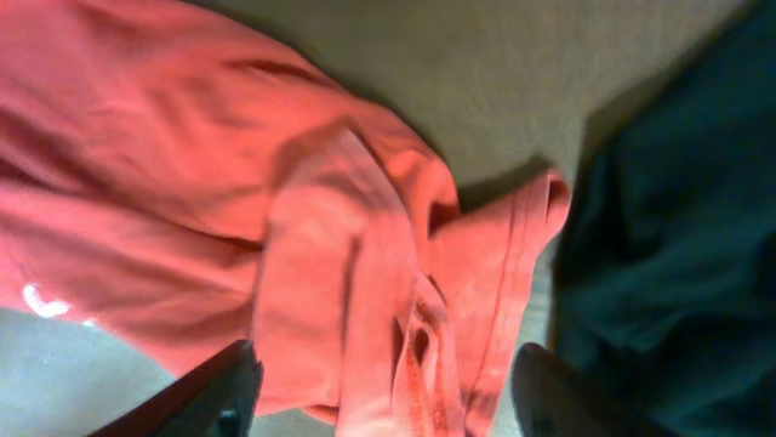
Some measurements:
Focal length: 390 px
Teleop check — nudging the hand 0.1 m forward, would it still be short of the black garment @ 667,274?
No.
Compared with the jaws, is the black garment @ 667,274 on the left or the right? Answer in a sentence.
The black garment @ 667,274 lies to the gripper's right.
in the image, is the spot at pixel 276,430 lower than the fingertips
Yes.
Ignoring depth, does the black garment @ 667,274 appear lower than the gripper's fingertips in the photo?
No.
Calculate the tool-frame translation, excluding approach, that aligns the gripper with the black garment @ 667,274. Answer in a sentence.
The in-plane displacement from the gripper axis to the black garment @ 667,274 amounts to 4.7 in to the right and 0.8 in down.
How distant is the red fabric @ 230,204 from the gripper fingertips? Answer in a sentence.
The gap between the jaw tips and the red fabric @ 230,204 is about 6.8 in.
